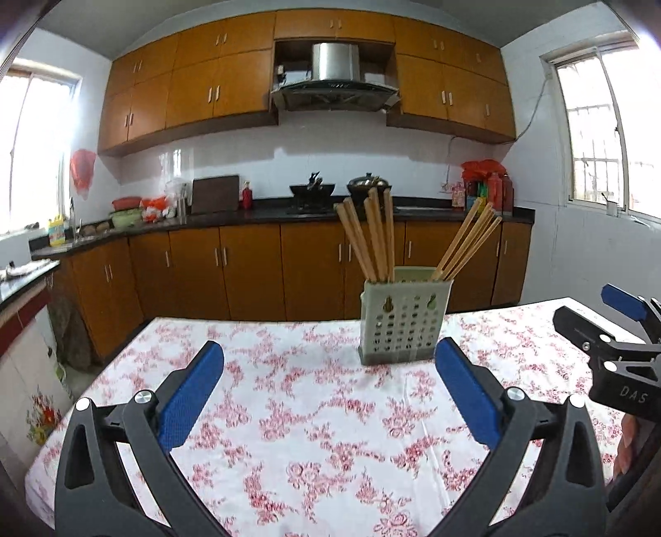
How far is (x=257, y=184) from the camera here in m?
1.876

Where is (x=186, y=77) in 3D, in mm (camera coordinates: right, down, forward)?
(-1049, -1399, 1250)

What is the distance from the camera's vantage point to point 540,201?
1.413 meters

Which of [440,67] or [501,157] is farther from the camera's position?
[501,157]

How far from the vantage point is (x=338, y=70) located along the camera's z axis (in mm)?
1398

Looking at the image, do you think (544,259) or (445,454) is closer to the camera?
(445,454)

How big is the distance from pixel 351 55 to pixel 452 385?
2.040m

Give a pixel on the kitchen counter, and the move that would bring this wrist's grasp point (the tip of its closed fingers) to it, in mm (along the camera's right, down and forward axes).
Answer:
[264, 215], offset (-396, -358, 1361)

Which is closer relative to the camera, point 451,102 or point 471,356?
point 471,356

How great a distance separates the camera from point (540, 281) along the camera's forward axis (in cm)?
147.7

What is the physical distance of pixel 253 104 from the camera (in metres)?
1.377

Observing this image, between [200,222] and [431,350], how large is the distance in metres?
1.475

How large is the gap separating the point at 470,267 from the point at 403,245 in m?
0.553

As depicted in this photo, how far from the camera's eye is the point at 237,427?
0.814ft

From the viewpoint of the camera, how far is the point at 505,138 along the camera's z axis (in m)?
1.583

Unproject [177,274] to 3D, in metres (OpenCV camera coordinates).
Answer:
(-0.996, 0.035, 1.455)

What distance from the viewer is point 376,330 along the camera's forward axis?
35.9cm

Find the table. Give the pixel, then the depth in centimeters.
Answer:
(288,454), 21.9 centimeters

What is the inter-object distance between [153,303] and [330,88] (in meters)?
1.893
